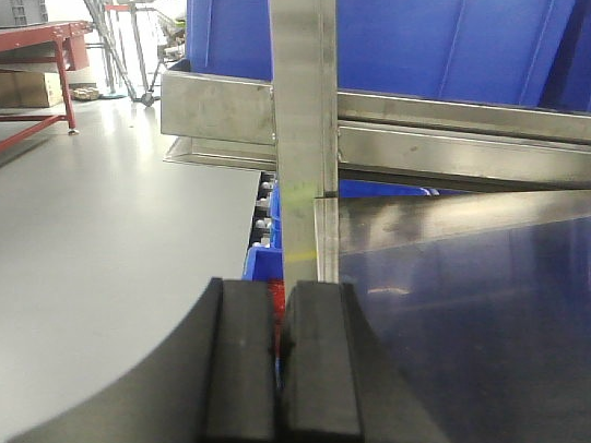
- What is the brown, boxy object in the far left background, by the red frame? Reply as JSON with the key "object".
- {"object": "cardboard box"}
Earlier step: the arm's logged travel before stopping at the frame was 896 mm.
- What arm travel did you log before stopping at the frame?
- The logged arm travel was 896 mm.
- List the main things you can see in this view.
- I can see dark gripper fingers, a metal frame with an upright post, blue panels, a grey floor, a red frame and a cardboard box.
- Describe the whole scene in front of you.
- My dark gripper fingers point toward a shiny metal frame with an upright post and horizontal rails. Large blue panels stand behind the rails, and a smooth grey surface stretches away to the left. In the far left background there is a red-framed table or cart with a brown box near it.
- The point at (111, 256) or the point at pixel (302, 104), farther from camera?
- the point at (111, 256)
